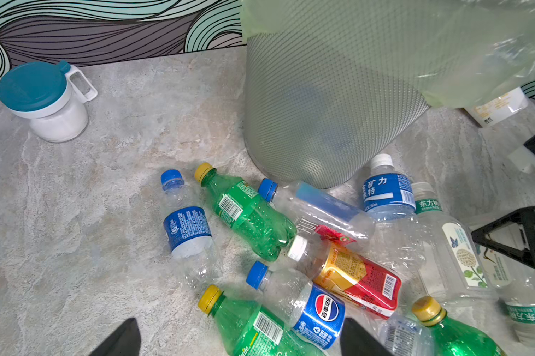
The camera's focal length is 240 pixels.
Of the green yellow-capped bottle at (x=469, y=355) and the blue cap at (x=257, y=272), how many sit further left in the photo than the blue cap at (x=257, y=272): one or none?

None

Suppose the image is rotated so its right edge becomes the top edge. Would the blue cap at (x=257, y=272) be below or above the green yellow-capped bottle at (x=469, y=355)?

Below

